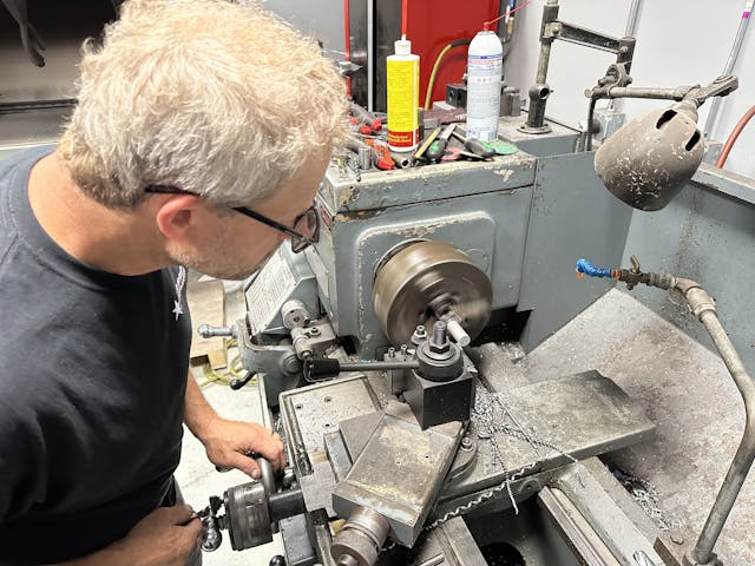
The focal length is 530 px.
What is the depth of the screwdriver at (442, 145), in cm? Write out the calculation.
Edges: (453, 123), (429, 162)
Actual size parallel to the image plane: about 10.1 cm
Size in pixels = sqrt((453 - 429)^2 + (162 - 123)^2) = 46 px
Depth = focal length * actual size / size in pixels = 530 * 10.1 / 46 = 116.4 cm
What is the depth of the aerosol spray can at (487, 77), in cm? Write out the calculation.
Edges: (486, 26), (482, 142)
Actual size parallel to the image plane: about 25.9 cm
Size in pixels = sqrt((486 - 482)^2 + (142 - 26)^2) = 116 px
Depth = focal length * actual size / size in pixels = 530 * 25.9 / 116 = 118.3 cm
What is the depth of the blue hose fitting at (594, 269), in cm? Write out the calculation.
Edges: (575, 264), (613, 275)
Actual size parallel to the image plane: about 7.3 cm
Size in pixels = sqrt((613 - 575)^2 + (275 - 264)^2) = 40 px
Depth = focal length * actual size / size in pixels = 530 * 7.3 / 40 = 96.7 cm
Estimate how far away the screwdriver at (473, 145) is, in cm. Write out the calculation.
Edges: (452, 135), (494, 155)
Actual size parallel to the image plane: about 10.6 cm
Size in pixels = sqrt((494 - 452)^2 + (155 - 135)^2) = 47 px
Depth = focal length * actual size / size in pixels = 530 * 10.6 / 47 = 119.5 cm
